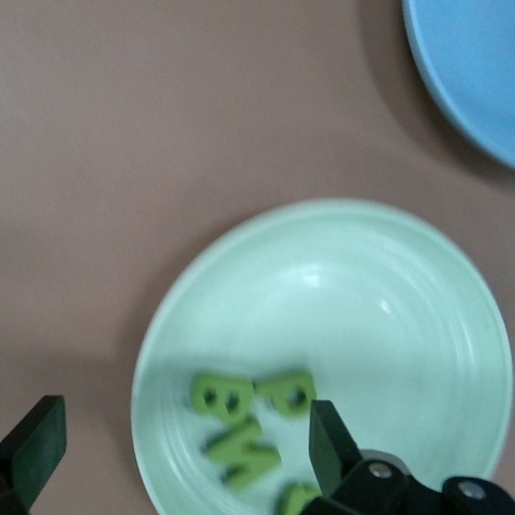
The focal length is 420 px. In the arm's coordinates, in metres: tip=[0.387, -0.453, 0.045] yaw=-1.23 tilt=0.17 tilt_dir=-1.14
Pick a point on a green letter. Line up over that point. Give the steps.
Green letter: at (248, 460)
Where the gripper would land: (179, 380)
Gap right in the picture: about 0.035 m
Gap up in the picture: about -0.047 m
Picture right, in the arm's axes = (cos(yaw), sin(yaw)) = (cos(-1.23), sin(-1.23)) = (0.334, -0.942)
Picture up, in the arm's axes = (-sin(yaw), cos(yaw)) = (0.942, 0.334)
Move = gap right * picture right + gap up * picture up = 0.035 * (0.334, -0.942) + (-0.047) * (0.942, 0.334) = (-0.033, -0.049) m
Goal = tip + move = (0.387, -0.453) + (-0.033, -0.049) = (0.354, -0.502) m
Distance to move = sqrt((-0.033)^2 + (-0.049)^2) = 0.059 m
Lined up before moving (within 0.02 m)? 0.059 >= 0.02, so no
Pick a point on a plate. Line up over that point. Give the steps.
Plate: at (343, 292)
Where the gripper would land: (179, 380)
Gap right in the picture: about 0.089 m
Gap up in the picture: about 0.039 m
Picture right, in the arm's axes = (cos(yaw), sin(yaw)) = (cos(-1.23), sin(-1.23)) = (0.334, -0.942)
Picture up, in the arm's axes = (-sin(yaw), cos(yaw)) = (0.942, 0.334)
Move = gap right * picture right + gap up * picture up = 0.089 * (0.334, -0.942) + 0.039 * (0.942, 0.334) = (0.066, -0.071) m
Goal = tip + move = (0.387, -0.453) + (0.066, -0.071) = (0.453, -0.524) m
Distance to move = sqrt(0.066^2 + (-0.071)^2) = 0.097 m
Lined up before moving (within 0.02 m)? 0.097 >= 0.02, so no
